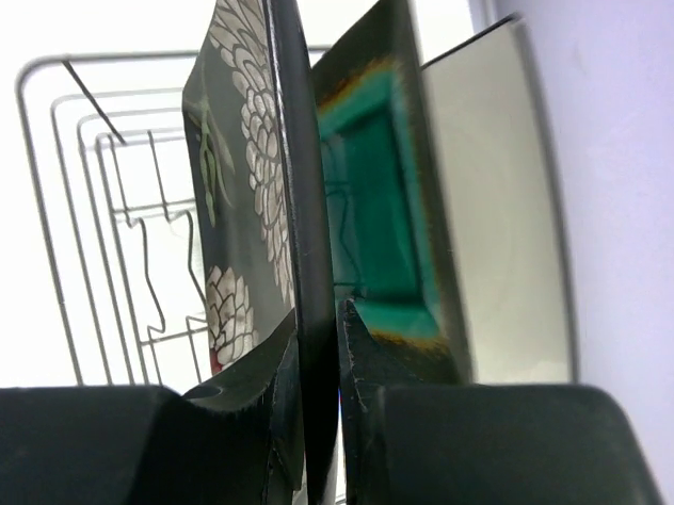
1. How far off is point column 177, row 175 from whoever took this picture? Round it.
0.37 m.
2. Depth check: which is nearer the camera, point column 366, row 168 or point column 96, row 45?
Point column 366, row 168.
3. Which sits in front relative to the camera, point column 557, row 111 or point column 77, row 279?
Point column 77, row 279.
4. Report the depth difference of point column 182, row 192 with respect to point column 364, row 242. Round it.
0.08 m.
5. I'd like to know the distance between point column 182, row 192 and point column 364, row 242. Round it.
0.18 m.
